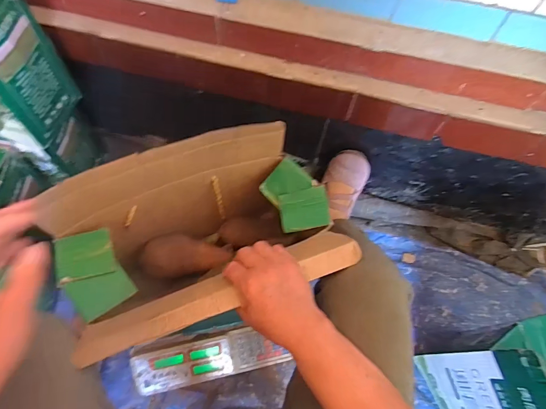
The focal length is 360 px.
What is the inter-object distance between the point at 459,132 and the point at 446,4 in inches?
12.10

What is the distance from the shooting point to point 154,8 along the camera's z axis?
0.56m

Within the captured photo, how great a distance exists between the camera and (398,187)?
2.847 feet

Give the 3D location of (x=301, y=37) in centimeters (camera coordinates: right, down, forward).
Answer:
(4.2, -24.9, 54.0)

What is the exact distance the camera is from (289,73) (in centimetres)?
58.4

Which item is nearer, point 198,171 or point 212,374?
point 198,171

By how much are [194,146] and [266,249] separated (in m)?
0.17

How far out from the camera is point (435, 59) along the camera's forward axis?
1.757 ft

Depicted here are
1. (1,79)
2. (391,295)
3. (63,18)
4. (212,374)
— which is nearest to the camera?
(391,295)

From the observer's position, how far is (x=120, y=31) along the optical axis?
0.59 metres

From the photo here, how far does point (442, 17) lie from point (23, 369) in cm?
64.4

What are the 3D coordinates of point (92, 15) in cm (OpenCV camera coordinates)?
(-28.8, -30.1, 57.3)

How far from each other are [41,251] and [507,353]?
1.889ft

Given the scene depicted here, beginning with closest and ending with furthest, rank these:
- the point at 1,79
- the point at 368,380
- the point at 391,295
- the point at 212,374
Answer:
the point at 368,380 → the point at 391,295 → the point at 1,79 → the point at 212,374

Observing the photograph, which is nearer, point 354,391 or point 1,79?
point 354,391

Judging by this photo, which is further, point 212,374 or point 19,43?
point 212,374

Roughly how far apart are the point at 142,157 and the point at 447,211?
28.42 inches

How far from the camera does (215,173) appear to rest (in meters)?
0.56

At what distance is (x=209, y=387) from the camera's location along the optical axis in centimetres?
73.4

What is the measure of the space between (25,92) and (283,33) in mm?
404

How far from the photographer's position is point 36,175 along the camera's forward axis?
0.73 metres

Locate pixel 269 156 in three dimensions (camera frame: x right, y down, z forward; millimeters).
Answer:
(-6, -75, 566)

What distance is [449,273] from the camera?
84.5cm
